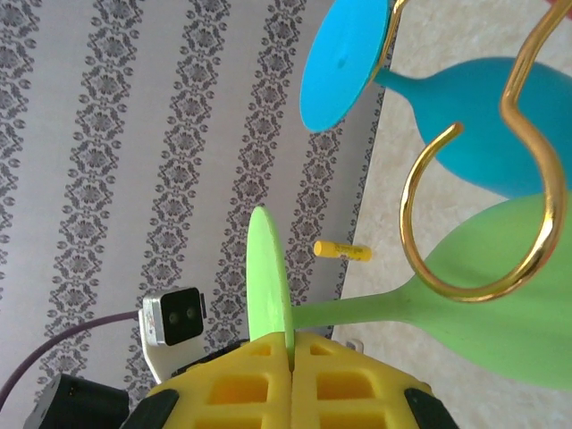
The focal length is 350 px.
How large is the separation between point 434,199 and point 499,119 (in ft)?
1.13

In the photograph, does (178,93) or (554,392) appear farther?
(178,93)

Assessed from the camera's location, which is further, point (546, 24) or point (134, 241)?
point (134, 241)

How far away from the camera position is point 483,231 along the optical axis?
5.03 inches

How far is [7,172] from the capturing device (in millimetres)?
533

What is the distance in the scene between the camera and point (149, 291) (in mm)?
639

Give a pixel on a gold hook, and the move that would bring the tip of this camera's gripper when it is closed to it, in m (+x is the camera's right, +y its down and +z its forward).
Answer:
(550, 189), offset (0.058, -0.042, -0.017)

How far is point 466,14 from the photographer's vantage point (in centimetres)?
50.3

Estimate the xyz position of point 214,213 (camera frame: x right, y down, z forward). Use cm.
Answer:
(-13.3, -1.0, 65.9)

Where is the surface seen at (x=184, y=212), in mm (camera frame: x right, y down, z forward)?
(-185, -11, 639)

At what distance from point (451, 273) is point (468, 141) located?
4.03 inches

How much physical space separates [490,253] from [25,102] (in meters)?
0.65

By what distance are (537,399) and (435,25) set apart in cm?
53.6

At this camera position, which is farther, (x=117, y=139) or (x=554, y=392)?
(x=117, y=139)

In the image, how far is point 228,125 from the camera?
0.64 metres

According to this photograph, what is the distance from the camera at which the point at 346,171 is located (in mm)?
744

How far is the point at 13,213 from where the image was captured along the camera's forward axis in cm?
54.5

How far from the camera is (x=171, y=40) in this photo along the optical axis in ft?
1.92
